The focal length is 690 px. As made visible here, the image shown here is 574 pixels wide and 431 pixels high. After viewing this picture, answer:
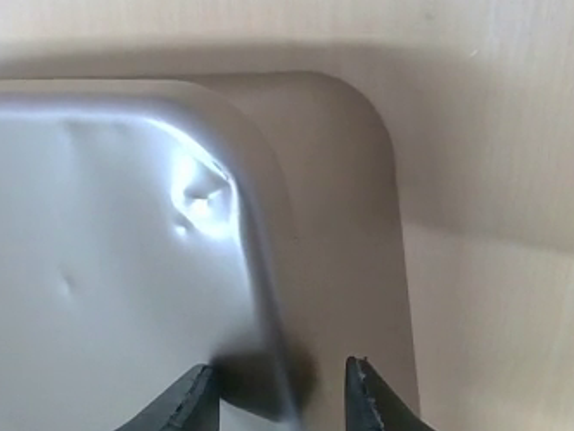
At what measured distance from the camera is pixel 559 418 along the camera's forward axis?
184mm

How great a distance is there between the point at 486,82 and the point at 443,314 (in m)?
0.066

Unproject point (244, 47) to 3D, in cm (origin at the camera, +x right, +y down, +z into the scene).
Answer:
(-1.1, -4.2, 17.8)

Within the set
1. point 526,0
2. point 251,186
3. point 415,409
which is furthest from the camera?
point 415,409

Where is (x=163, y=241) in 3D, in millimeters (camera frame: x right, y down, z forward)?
(-23, 5, 131)

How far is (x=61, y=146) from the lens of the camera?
13.5cm

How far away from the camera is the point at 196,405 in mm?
114

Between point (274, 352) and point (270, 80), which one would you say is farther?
point (270, 80)

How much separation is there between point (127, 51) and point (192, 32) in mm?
24

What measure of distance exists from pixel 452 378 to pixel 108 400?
3.83 inches

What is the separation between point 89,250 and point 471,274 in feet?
0.313

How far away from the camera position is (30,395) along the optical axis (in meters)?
0.190

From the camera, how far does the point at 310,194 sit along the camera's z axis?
13.6cm

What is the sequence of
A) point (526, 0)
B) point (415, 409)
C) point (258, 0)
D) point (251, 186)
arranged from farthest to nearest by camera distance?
1. point (415, 409)
2. point (258, 0)
3. point (526, 0)
4. point (251, 186)

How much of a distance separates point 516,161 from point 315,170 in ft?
0.166

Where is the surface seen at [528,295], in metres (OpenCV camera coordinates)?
(0.061, 0.020, 0.171)

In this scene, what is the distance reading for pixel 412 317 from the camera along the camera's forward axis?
19.3 centimetres

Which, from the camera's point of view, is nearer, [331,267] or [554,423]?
[331,267]

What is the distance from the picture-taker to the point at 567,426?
184 millimetres

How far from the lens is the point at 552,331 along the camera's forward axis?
17.3cm

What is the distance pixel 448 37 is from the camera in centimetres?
15.2

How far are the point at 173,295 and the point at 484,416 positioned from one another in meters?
0.110

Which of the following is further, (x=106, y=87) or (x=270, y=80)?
(x=270, y=80)
